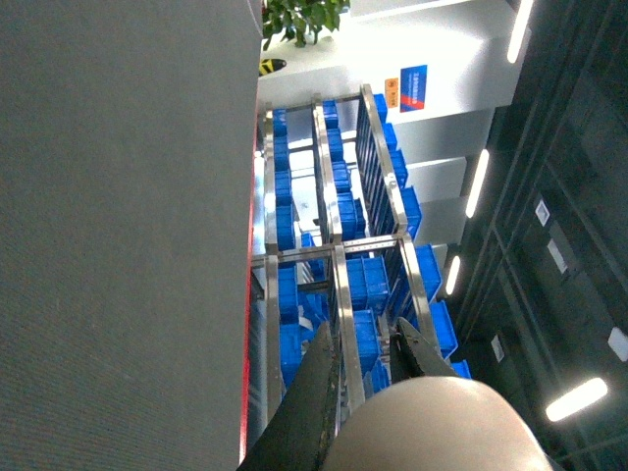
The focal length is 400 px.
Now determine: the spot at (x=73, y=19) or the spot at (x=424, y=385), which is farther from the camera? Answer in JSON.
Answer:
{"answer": "spot at (x=73, y=19)"}
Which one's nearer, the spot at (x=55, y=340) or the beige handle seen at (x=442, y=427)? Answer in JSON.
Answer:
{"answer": "beige handle seen at (x=442, y=427)"}
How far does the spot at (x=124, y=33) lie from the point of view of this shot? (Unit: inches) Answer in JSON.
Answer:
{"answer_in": 15.0}
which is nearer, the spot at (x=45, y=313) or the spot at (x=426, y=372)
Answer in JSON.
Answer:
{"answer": "spot at (x=426, y=372)"}
